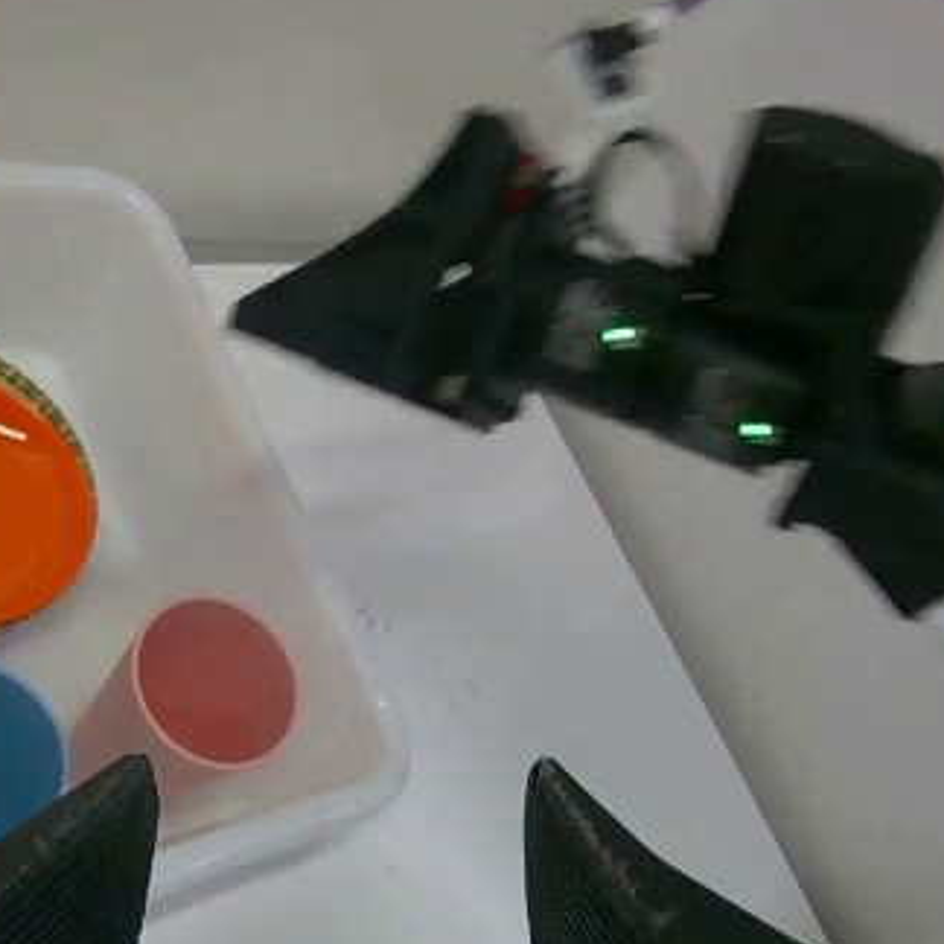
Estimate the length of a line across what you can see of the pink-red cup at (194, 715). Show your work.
True size: about 8.2 cm
Edge pixels: (120, 665), (262, 761)
Size in the image = sqrt((262 - 120)^2 + (761 - 665)^2) = 171 px
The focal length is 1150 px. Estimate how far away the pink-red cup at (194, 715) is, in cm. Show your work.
Distance from the camera = focal length * true size / size in the image = 1150 * 8.2 / 171 = 55.1 cm
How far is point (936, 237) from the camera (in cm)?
36.0
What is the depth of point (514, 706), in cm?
82.7
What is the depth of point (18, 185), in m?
0.606
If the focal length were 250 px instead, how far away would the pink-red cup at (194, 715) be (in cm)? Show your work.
Distance from the camera = focal length * true size / size in the image = 250 * 8.2 / 171 = 12.0 cm
